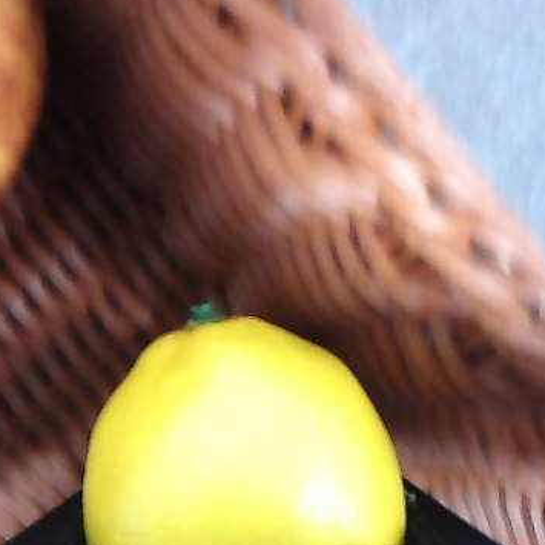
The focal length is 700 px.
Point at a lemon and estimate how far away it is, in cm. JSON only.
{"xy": [244, 492], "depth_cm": 9.3}
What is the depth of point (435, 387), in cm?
11.8
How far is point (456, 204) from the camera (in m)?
0.095
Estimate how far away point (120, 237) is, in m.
0.141
